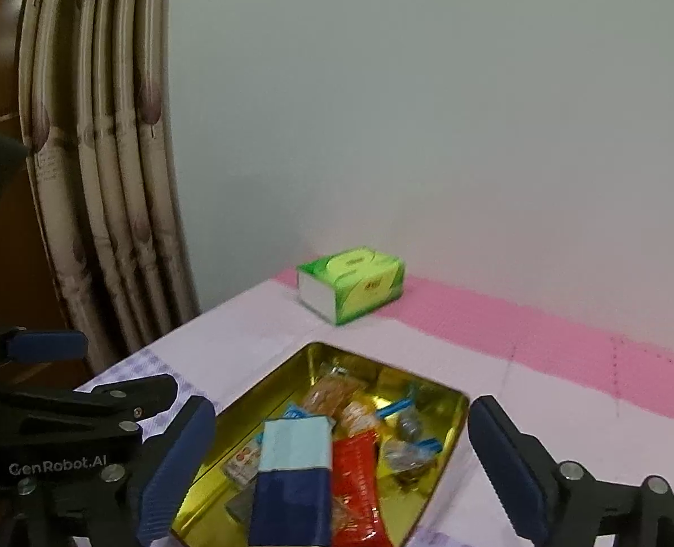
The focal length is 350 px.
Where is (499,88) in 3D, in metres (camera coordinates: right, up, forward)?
(0.227, 0.268, 0.405)

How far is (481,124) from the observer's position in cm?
44.1

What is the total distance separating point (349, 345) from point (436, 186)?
0.28 metres

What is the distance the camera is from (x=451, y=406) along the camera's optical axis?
0.943ft

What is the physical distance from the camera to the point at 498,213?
475 mm

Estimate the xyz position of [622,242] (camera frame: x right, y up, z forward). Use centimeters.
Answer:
(40.1, 5.5, 36.8)

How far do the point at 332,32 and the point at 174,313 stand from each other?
3.019ft

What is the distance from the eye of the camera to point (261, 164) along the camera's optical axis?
71.4cm

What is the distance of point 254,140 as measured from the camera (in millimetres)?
701

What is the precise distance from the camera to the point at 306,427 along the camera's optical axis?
0.24 m

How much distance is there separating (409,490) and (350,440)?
6.7 cm

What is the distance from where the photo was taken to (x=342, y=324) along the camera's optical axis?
469 mm

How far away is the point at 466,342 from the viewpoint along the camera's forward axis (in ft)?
1.39

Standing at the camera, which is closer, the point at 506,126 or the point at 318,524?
the point at 318,524

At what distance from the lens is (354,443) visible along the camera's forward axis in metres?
0.25

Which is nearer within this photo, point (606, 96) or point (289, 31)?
point (606, 96)

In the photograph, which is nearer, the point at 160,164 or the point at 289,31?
the point at 289,31

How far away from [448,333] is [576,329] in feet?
0.70

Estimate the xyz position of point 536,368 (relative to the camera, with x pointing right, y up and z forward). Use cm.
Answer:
(24.6, -11.3, 36.6)

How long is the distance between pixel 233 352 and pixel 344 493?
9.78 inches

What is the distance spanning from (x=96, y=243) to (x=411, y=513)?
36.43 inches

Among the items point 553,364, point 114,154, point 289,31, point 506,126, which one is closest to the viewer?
point 553,364

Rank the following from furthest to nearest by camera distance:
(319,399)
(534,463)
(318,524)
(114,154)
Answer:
(114,154), (319,399), (318,524), (534,463)
